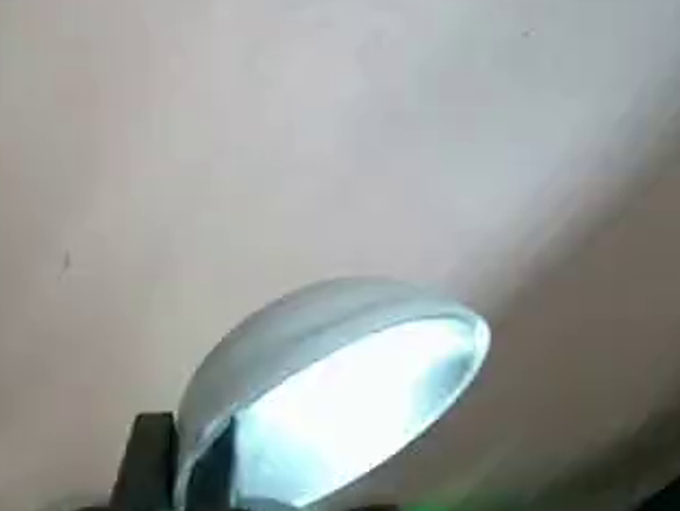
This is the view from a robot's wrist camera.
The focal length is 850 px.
[request] If I'm looking through this camera, how far away is the crucible located at <340, 383>? Use a full sentence.
[reply] From where the picture was taken, the crucible located at <340, 383> is about 16.5 cm away.
[request] Who's closer to the camera, the spot at pixel <261, 131> or the spot at pixel <659, 394>? Use a full sentence.
[reply] Looking at the spot at pixel <261, 131> and the spot at pixel <659, 394>, the camera sits closer to the spot at pixel <261, 131>.
[request] If I'm looking through this camera, how far away is the spot at pixel <42, 222>? Use a full sentence.
[reply] The spot at pixel <42, 222> appears at a camera distance of 37.9 cm.
